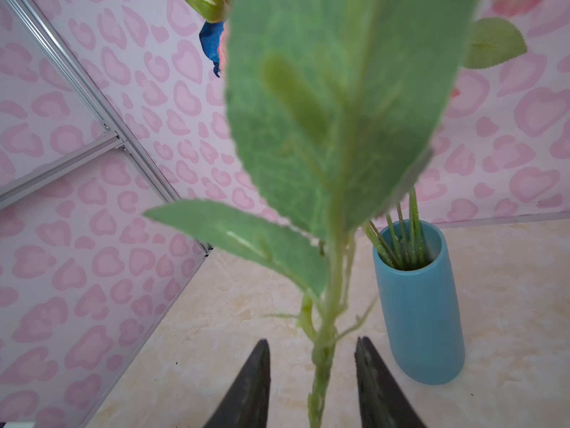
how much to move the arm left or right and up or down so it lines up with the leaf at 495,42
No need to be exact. right 152 mm and up 117 mm
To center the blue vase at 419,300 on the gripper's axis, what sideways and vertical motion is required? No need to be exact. right 106 mm and down 85 mm
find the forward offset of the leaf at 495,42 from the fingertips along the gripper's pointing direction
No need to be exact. roughly 169 mm
